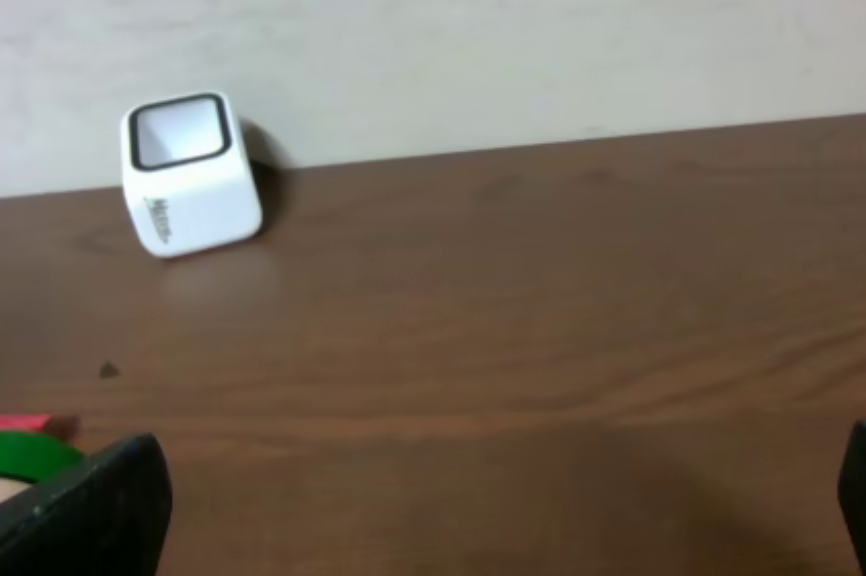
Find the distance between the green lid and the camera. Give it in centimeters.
24.8
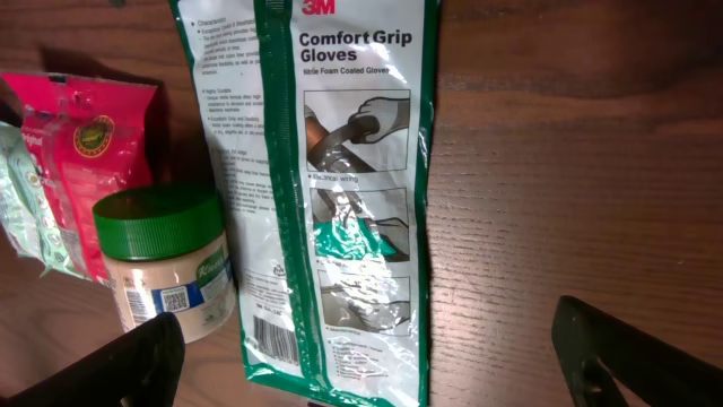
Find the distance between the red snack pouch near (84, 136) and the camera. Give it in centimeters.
22.4
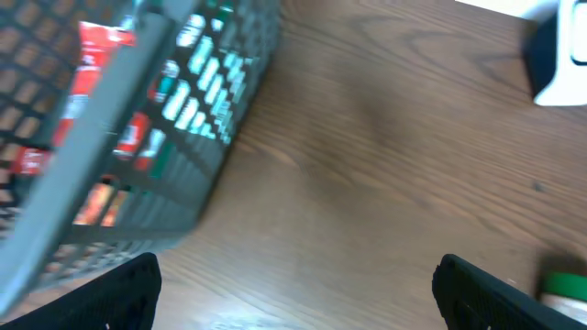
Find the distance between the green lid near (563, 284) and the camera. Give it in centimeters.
31.8
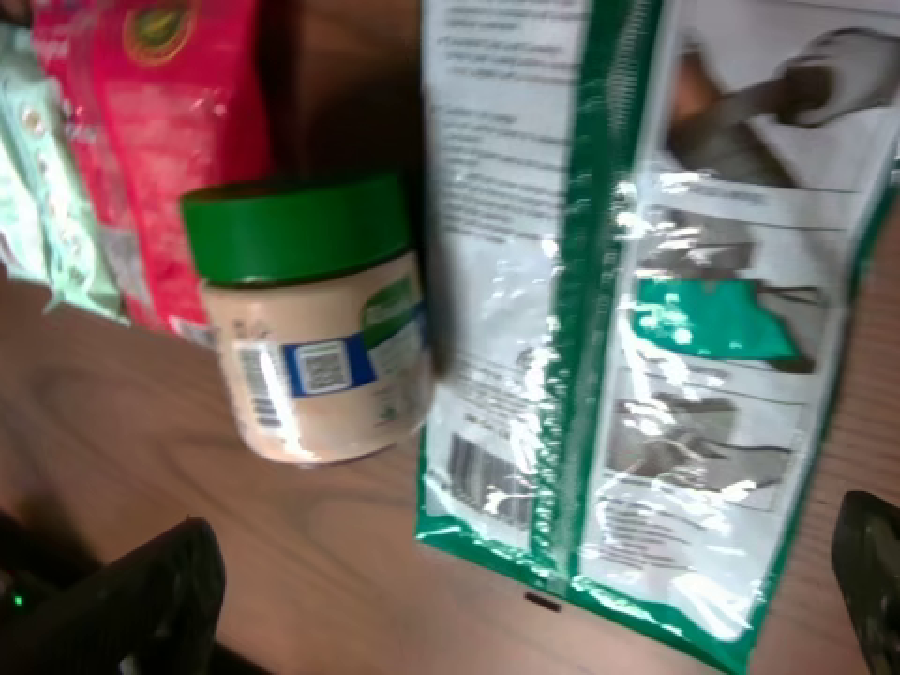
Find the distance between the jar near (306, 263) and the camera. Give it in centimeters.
16.5
